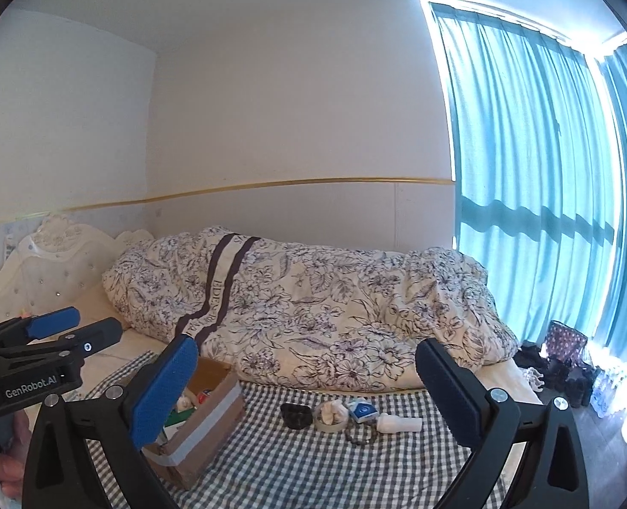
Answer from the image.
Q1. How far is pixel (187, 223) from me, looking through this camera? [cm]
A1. 162.8cm

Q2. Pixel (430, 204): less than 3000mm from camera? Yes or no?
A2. Yes

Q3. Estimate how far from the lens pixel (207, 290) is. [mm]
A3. 1000mm

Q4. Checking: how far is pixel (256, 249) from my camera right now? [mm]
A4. 1103mm

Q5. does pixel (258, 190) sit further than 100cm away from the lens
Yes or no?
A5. Yes

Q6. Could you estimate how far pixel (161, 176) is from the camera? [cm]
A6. 164.3cm

